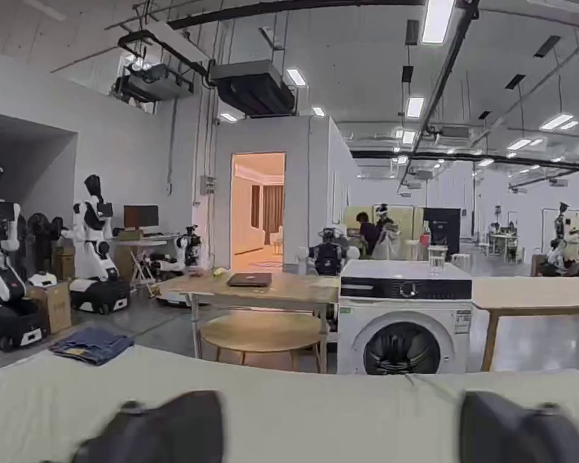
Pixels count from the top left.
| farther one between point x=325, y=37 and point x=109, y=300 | point x=325, y=37 |
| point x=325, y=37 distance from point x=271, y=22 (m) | 1.28 |
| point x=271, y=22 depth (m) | 6.37 |
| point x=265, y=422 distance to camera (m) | 0.78 |
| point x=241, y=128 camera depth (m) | 6.72 |
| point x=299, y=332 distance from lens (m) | 1.93 |
